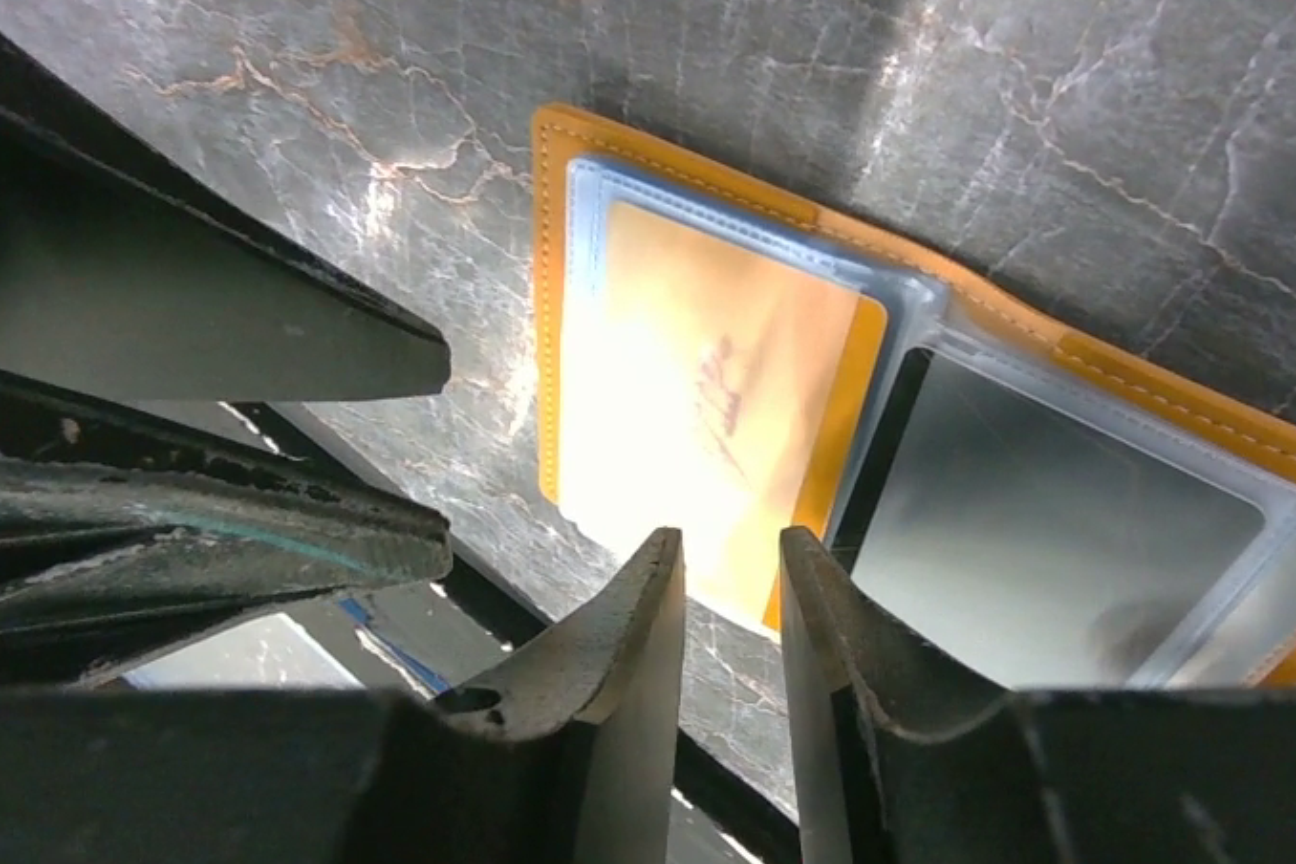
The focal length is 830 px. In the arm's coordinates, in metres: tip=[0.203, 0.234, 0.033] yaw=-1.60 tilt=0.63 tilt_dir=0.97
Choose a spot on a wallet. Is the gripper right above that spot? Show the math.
Wallet: pixel (1111, 532)
Where the gripper would land: (776, 499)
Error right in the picture: about 0.058 m
Error up in the picture: about 0.019 m (as if seen from straight overhead; perspective puts the point's pixel below the landing spot)
Picture right, in the arm's axes = (cos(yaw), sin(yaw)) = (cos(-1.60), sin(-1.60)) = (-0.029, -1.000)
Picture up, in the arm's axes = (-sin(yaw), cos(yaw)) = (1.000, -0.029)
Move = error right * picture right + error up * picture up = 0.058 * (-0.029, -1.000) + 0.019 * (1.000, -0.029) = (0.017, -0.059) m
Target = tip + move = (0.203, 0.234) + (0.017, -0.059) = (0.220, 0.175) m
Length of the move = sqrt(0.017^2 + (-0.059)^2) = 0.061 m
Lined up (within 0.02 m)? 0.061 >= 0.02, so no
